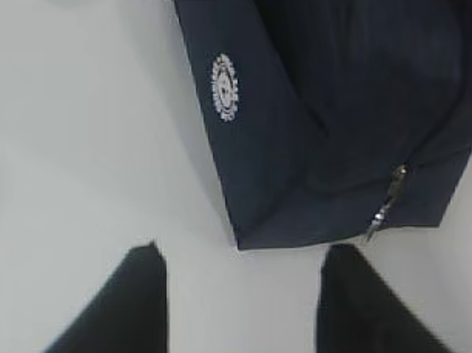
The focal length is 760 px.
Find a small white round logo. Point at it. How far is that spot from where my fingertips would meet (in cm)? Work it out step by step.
Where the fingertips would meet: at (244, 299), depth ~ 12.0 cm
Small white round logo: at (224, 74), depth ~ 40.0 cm
Forward = object depth - fingertip depth = 40.0 - 12.0 = 28.0 cm
Right of the fingertips ~ -0.5 cm
Down from the fingertips ~ -4.5 cm
Straight-line distance = sqrt(forward**2 + right**2 + down**2) = sqrt(28.0**2 + (-0.5)**2 + (-4.5)**2) = 28.4 cm
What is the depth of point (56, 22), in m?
0.470
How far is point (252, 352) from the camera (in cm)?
39.0
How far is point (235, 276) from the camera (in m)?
0.409
